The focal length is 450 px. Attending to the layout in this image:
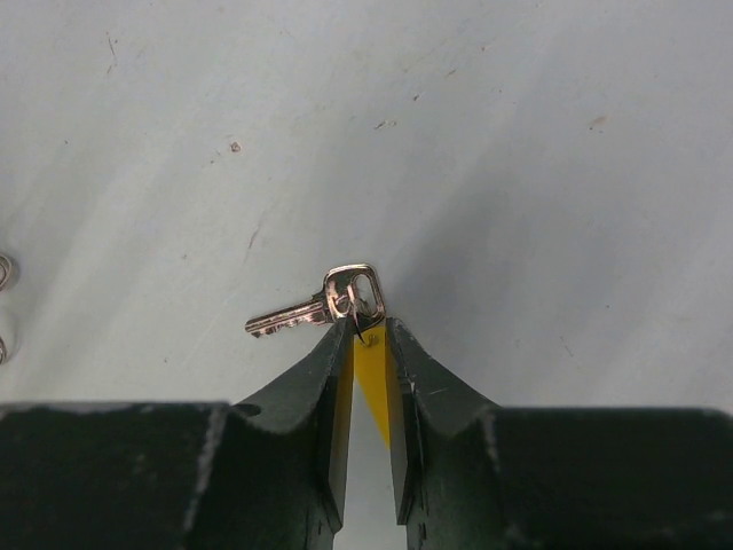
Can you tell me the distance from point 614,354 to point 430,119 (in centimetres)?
10.5

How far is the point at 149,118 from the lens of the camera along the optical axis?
0.592 feet

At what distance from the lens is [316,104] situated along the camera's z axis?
17.1 centimetres

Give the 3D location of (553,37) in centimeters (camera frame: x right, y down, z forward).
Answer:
(6.6, -8.7, 16.0)

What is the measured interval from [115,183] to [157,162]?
0.80 inches

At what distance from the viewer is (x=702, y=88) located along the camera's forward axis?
152mm

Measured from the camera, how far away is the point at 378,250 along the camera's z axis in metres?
0.17

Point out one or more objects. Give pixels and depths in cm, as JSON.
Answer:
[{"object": "small silver key", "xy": [306, 311], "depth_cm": 16.7}]

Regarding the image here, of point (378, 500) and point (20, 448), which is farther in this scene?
point (378, 500)

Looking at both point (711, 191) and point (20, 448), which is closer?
point (20, 448)

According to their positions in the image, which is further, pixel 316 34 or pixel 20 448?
pixel 316 34

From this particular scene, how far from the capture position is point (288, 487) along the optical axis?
0.06 metres

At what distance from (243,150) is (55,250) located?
0.295ft

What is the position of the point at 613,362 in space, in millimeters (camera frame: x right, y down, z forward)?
(83, 29, 152)

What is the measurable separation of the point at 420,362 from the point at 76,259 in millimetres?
157

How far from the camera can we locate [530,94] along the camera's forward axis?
160mm

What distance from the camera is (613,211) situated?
0.15 m

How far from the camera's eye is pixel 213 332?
0.566 feet
